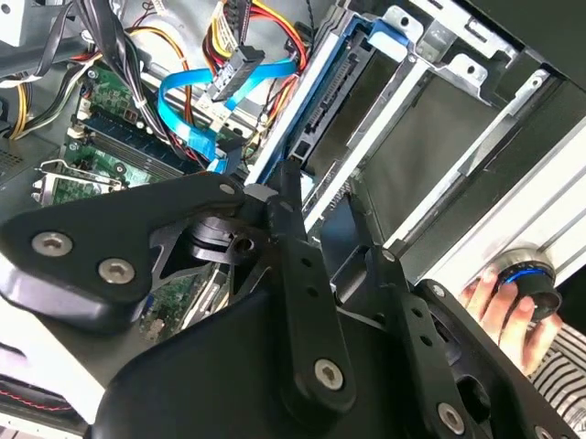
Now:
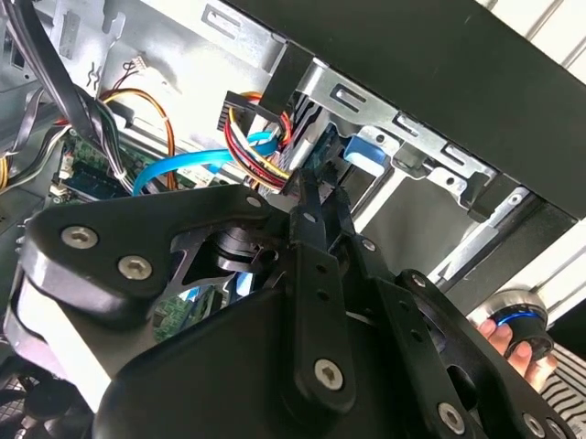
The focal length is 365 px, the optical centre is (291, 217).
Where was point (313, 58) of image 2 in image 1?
out of view
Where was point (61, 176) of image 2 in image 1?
[79, 116]
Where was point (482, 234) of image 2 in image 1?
[501, 123]
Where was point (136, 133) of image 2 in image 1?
[154, 77]
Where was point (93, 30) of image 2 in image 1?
out of view
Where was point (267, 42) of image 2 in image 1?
out of view
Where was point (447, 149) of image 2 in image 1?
[471, 24]
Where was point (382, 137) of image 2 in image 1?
[406, 20]
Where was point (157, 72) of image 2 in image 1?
[174, 15]
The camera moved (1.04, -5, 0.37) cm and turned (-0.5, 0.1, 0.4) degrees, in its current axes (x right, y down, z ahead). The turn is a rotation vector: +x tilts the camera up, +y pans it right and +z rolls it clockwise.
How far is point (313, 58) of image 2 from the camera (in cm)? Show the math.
Match in image 1: out of view, so can't triangulate
Depth ~ 11.7 cm
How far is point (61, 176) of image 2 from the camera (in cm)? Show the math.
Match in image 1: (79, 116)
Lens distortion: small
Corrected for the turn = (79, 116) rotated by (0.5, -0.1, -0.4) degrees = (77, 114)
Disparity in y = 114 - 176 = -62 px
Pixels from centre = 114 - 217 = -103 px
Depth = (focal length * move down - pixels from centre * move ahead) / disparity = (365 * (-5) - (-103) * 0.37) / (-62) = (-1825 - (-38.11)) / (-62) = -1786.89 / (-62) = 28.8 cm
